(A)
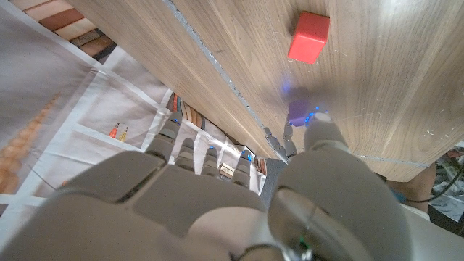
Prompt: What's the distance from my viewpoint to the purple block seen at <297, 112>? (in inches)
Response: 13.6

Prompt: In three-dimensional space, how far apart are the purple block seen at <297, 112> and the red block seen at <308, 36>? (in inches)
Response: 6.2

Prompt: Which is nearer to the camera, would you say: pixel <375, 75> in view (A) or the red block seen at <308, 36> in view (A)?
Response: red block seen at <308, 36> in view (A)

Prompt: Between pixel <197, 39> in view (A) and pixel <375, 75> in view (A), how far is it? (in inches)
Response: 13.0

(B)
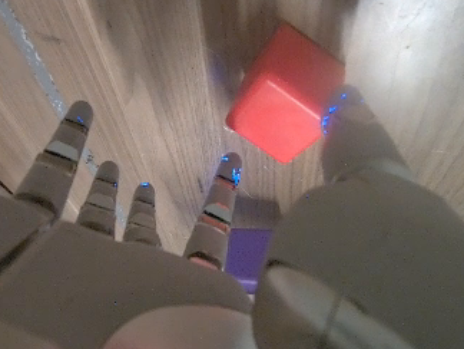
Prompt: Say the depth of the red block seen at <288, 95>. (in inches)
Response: 5.5

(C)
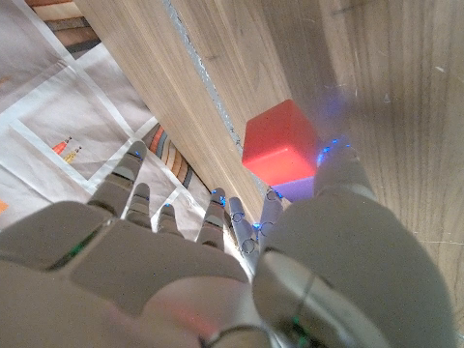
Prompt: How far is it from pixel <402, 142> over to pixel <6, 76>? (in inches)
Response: 22.4

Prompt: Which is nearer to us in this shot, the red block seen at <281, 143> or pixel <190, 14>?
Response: red block seen at <281, 143>

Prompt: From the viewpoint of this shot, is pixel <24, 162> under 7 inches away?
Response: nope

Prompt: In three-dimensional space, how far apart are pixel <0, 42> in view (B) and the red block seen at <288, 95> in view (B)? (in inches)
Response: 9.6

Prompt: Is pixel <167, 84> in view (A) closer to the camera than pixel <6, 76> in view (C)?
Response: nope

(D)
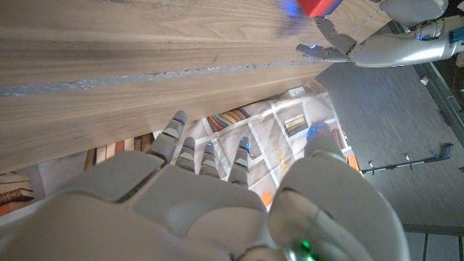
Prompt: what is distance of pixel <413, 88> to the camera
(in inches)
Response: 51.4

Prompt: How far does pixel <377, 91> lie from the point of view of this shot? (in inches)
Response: 58.9

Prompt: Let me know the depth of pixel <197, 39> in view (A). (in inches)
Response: 12.9

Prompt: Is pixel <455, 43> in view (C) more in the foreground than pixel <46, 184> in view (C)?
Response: yep

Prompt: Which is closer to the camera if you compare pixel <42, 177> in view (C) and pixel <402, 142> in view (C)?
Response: pixel <402, 142> in view (C)

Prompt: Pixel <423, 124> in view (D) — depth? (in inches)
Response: 53.6

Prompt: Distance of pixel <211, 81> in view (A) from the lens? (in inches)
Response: 17.4

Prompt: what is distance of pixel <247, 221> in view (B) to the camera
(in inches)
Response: 12.6

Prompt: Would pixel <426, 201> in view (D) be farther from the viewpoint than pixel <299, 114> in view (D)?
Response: yep

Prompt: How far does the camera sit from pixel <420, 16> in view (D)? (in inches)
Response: 7.9

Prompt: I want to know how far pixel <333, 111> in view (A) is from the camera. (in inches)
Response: 15.3

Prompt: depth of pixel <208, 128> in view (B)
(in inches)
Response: 9.4

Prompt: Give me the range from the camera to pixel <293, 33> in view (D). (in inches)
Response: 14.3

